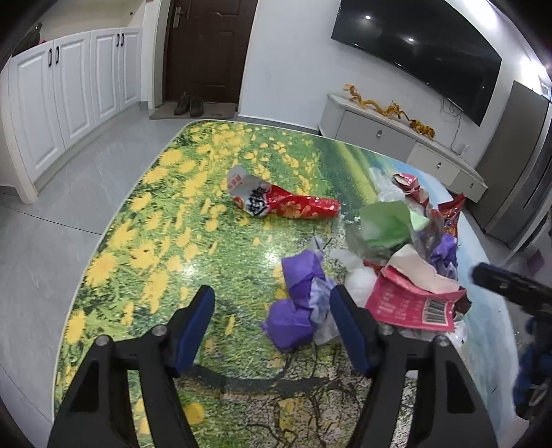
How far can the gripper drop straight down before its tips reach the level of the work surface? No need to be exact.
0.02 m.
